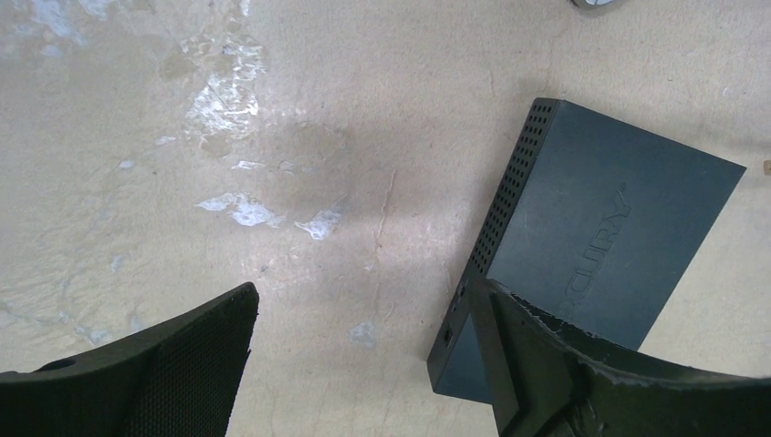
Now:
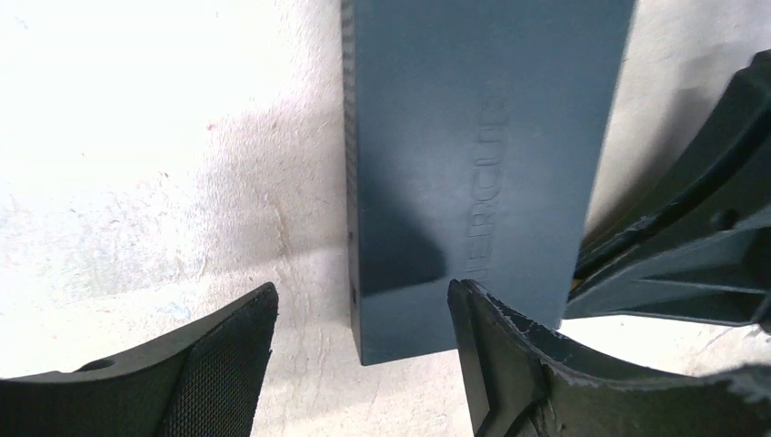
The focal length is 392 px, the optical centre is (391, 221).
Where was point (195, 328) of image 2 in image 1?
on the gripper
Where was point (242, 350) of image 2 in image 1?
on the gripper
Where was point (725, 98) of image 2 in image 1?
out of view
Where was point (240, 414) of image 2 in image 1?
on the gripper
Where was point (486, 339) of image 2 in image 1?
on the gripper
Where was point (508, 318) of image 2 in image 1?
on the gripper
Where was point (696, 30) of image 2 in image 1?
out of view
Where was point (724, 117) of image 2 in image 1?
out of view
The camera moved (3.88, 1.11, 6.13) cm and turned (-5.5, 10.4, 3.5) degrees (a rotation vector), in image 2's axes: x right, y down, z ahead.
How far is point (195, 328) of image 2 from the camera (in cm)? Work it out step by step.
Match in image 1: it moves with the camera, so can't triangulate
Estimated depth ~ 9.4 cm
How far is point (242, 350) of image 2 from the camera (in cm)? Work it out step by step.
Match in image 1: it moves with the camera, so can't triangulate
Estimated depth ~ 10.3 cm
